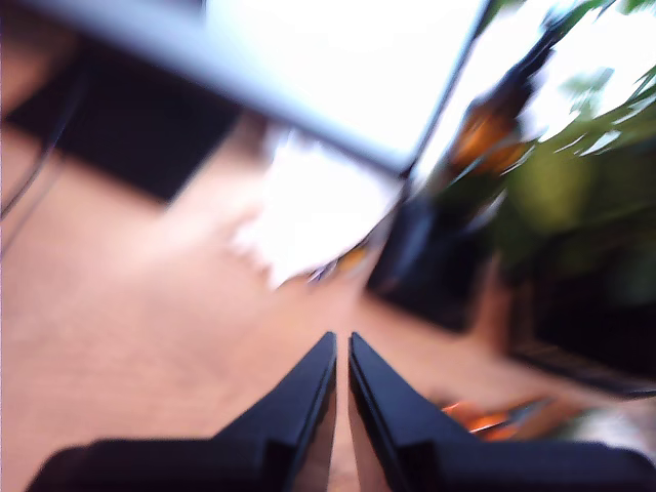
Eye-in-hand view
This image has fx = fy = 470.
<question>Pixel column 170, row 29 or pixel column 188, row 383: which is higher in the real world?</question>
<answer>Pixel column 170, row 29.</answer>
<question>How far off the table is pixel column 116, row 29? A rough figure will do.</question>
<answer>135 mm.</answer>
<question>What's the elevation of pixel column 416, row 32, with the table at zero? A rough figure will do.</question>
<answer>210 mm.</answer>
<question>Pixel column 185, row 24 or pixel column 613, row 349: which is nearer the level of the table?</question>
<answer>Pixel column 613, row 349.</answer>
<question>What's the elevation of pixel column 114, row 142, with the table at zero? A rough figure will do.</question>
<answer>0 mm.</answer>
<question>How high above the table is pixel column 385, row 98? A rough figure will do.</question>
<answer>168 mm.</answer>
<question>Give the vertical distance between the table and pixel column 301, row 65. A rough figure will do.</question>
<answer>165 mm.</answer>
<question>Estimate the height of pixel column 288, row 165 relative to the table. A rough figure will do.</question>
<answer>40 mm.</answer>
